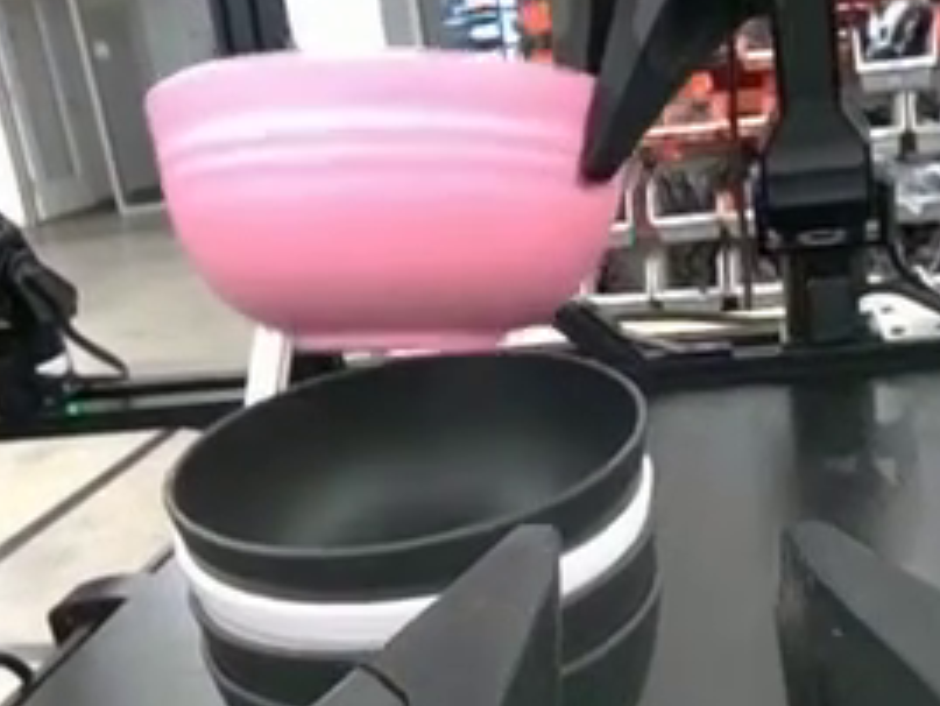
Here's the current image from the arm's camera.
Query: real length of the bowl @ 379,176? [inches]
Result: 4.9 inches.
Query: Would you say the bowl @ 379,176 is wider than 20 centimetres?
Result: No.
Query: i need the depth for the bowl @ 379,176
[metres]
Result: 0.291 metres.
